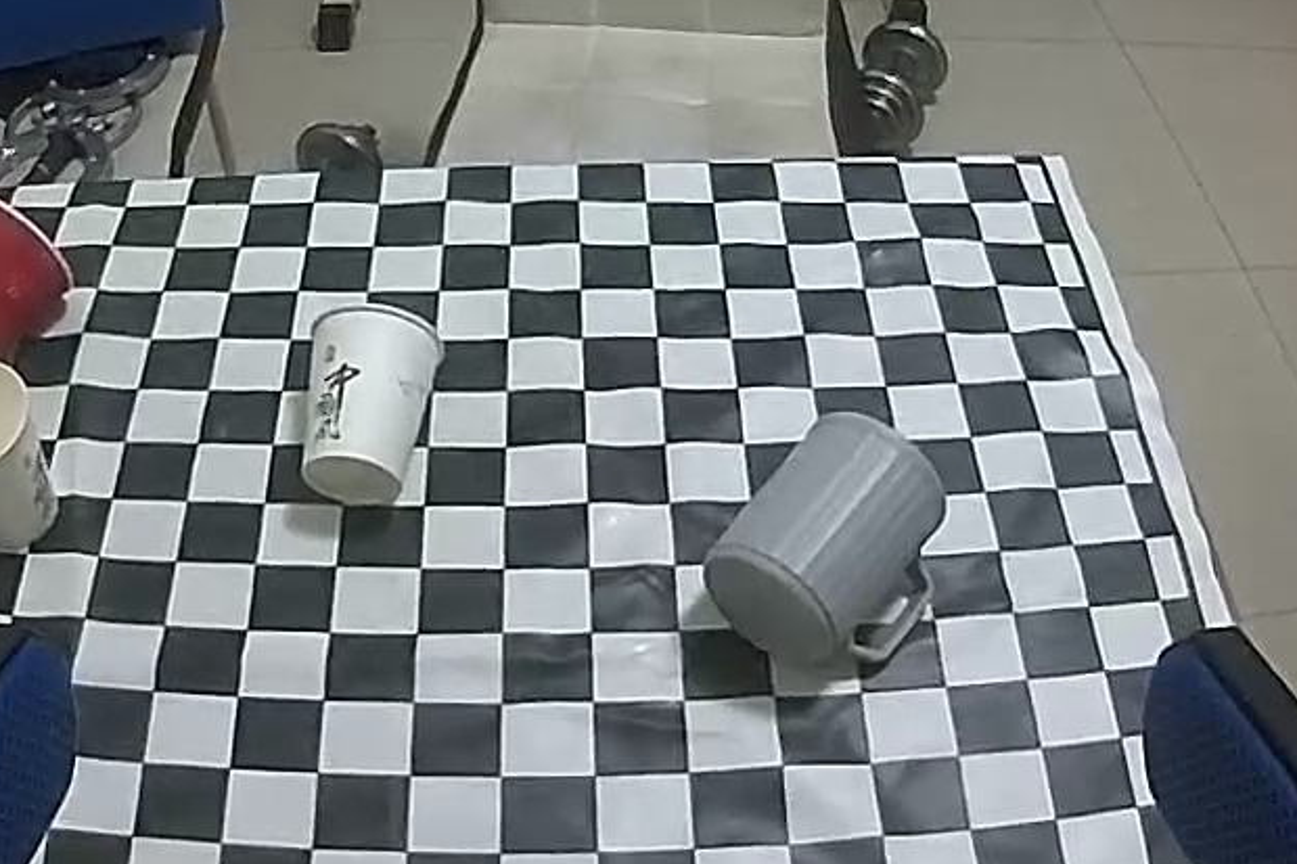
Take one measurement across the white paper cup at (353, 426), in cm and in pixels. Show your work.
Actual size ≈ 10.5 cm
Edge pixels: (333, 500), (387, 308)
Apparent size = √((387 − 333)² + (500 − 308)²) = 199 px
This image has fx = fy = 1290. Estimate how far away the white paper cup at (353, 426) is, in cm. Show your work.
Depth = focal length × actual size ÷ apparent size = 1290 × 10.5 ÷ 199 = 68.1 cm
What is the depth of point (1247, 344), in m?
1.73
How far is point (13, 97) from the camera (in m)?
1.38
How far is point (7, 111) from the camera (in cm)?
136.5
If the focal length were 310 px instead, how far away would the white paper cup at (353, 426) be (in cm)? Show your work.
Depth = focal length × actual size ÷ apparent size = 310 × 10.5 ÷ 199 = 16.4 cm
